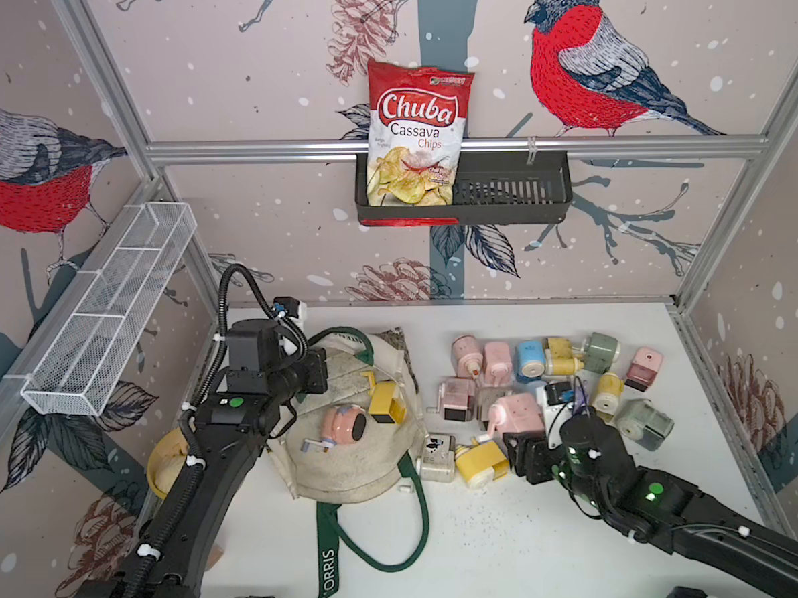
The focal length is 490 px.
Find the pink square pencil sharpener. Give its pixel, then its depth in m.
(644, 365), 1.024 m
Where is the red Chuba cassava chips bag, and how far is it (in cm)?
(413, 161), 87.8 cm
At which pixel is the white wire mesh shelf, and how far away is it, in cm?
(126, 282), 84.1 cm
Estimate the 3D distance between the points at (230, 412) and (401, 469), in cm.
42.4
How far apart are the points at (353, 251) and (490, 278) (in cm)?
34.7
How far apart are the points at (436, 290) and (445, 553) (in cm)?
64.7
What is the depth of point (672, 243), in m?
1.155
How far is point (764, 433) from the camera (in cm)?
98.7
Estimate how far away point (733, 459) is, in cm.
96.3
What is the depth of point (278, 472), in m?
0.884
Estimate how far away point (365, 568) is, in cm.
82.7
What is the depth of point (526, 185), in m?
0.963
